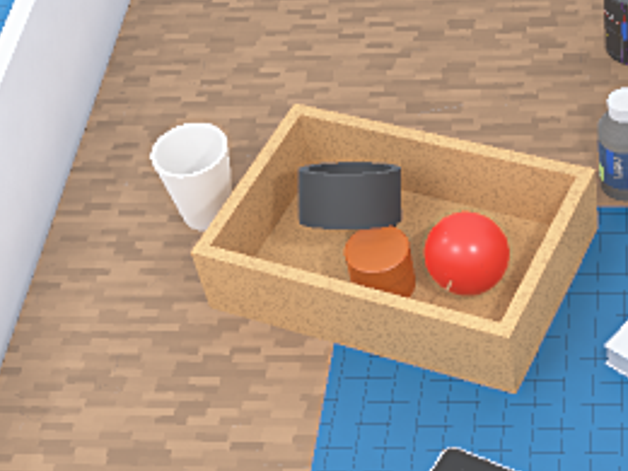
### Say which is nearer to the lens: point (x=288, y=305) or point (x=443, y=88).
Of point (x=288, y=305) and point (x=443, y=88), the one in front from the camera's view is point (x=288, y=305).

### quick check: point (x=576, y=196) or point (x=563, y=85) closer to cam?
Weighing point (x=576, y=196) against point (x=563, y=85) for camera distance, the nearer is point (x=576, y=196).

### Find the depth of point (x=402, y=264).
In camera coordinates, point (x=402, y=264) has a depth of 4.3 feet.

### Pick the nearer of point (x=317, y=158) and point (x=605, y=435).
Weighing point (x=317, y=158) against point (x=605, y=435) for camera distance, the nearer is point (x=605, y=435).

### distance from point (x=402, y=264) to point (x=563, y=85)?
The Euclidean distance from point (x=402, y=264) to point (x=563, y=85) measures 1.0 feet.

